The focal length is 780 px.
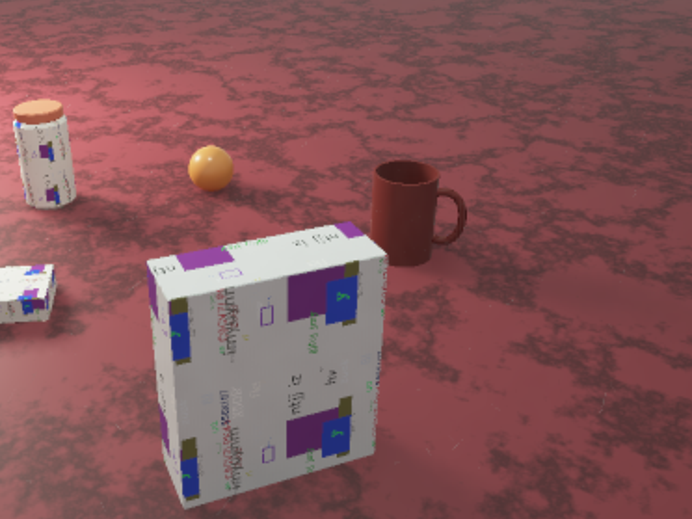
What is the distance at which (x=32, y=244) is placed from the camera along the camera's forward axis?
3.227ft

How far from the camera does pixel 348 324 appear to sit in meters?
0.605

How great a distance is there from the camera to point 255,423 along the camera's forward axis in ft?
1.993

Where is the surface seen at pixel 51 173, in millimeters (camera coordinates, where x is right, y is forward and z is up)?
(-412, 1047, 119)

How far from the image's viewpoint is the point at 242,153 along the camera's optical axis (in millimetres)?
1288

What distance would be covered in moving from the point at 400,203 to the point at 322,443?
0.364 metres

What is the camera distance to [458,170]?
125.0cm

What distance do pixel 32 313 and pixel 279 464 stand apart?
0.359 meters

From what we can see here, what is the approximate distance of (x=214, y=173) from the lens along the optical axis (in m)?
1.111

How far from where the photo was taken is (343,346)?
61.3 cm

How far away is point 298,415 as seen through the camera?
62.5cm

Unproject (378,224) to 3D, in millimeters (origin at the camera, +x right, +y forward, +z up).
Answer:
(37, 961, 43)

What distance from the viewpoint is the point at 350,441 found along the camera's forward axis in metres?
0.665

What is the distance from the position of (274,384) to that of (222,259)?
0.104 m

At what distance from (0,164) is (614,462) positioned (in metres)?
0.995

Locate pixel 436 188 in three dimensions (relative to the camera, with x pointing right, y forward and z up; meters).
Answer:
(0.103, 0.945, 0.084)
